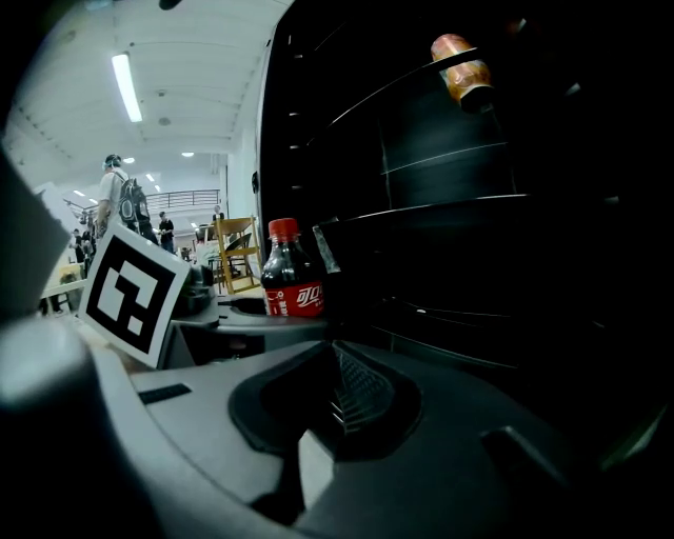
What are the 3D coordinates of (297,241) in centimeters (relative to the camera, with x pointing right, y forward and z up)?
(-3.9, 15.3, 2.5)

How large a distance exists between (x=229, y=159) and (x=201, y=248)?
2.331 m

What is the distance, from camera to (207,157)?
13.012 feet

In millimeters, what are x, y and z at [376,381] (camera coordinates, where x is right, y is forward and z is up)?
(20, 69, -58)

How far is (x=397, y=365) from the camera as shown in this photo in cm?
7.3

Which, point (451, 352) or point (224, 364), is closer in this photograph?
point (224, 364)

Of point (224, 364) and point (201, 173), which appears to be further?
point (201, 173)

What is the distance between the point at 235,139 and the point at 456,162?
3.834m

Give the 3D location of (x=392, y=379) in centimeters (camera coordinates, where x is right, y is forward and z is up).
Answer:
(2.6, 6.5, -5.4)

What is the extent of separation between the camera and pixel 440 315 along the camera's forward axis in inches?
12.67

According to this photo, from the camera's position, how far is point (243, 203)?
214.3 cm

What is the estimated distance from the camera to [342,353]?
9.4 cm

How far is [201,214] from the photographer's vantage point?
4.470 meters

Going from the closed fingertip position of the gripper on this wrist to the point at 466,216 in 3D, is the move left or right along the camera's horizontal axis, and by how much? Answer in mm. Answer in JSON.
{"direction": "right", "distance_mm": 259}

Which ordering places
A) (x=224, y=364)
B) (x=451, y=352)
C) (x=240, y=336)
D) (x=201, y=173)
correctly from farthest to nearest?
(x=201, y=173), (x=451, y=352), (x=240, y=336), (x=224, y=364)

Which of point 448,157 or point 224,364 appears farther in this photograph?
point 448,157

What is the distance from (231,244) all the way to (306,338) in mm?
1773

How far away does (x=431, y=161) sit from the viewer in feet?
0.901

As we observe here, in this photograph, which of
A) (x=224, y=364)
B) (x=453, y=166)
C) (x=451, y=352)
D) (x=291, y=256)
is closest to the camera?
(x=224, y=364)

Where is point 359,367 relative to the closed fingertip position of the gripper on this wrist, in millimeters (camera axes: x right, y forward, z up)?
(20, -26, -4)

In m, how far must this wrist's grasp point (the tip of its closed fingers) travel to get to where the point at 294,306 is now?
0.042

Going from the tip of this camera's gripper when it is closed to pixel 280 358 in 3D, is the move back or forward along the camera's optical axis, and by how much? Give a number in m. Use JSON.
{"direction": "back", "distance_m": 0.028}

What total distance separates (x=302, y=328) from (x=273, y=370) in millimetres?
44

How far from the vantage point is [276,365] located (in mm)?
70

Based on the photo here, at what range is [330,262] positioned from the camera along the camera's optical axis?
247 millimetres

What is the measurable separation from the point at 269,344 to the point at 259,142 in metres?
0.261

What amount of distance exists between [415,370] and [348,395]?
0.050 m
